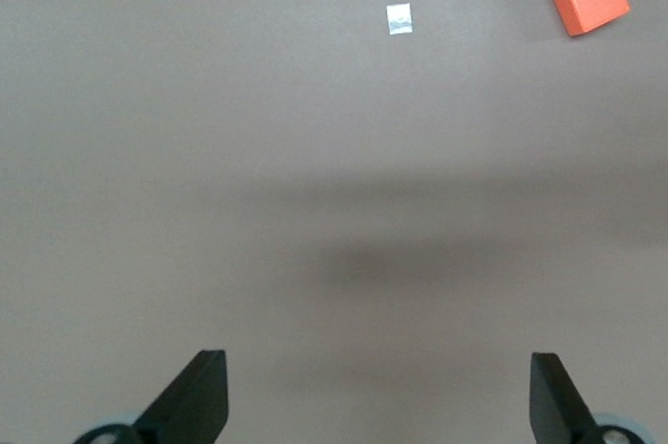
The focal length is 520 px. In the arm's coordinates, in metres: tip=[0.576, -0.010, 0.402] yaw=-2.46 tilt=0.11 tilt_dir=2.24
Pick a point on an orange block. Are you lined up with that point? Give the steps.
Orange block: at (592, 0)
Where the gripper would land: (403, 153)
Offset right in the picture ≈ 0.187 m
Offset up in the picture ≈ 0.151 m
Picture right, in the arm's axes = (cos(yaw), sin(yaw)) = (cos(-2.46), sin(-2.46)) = (-0.777, -0.630)
Picture up, in the arm's axes = (-sin(yaw), cos(yaw)) = (0.630, -0.777)
Move = offset right × picture right + offset up × picture up = 0.187 × (-0.777, -0.630) + 0.151 × (0.630, -0.777) = (-0.050, -0.235) m
Target = tip + move = (0.576, -0.010) + (-0.050, -0.235) = (0.526, -0.245) m
Distance to move = √((-0.050)² + (-0.235)²) = 0.240 m
Lined up (within 0.02 m)? 0.240 ≥ 0.02, so no
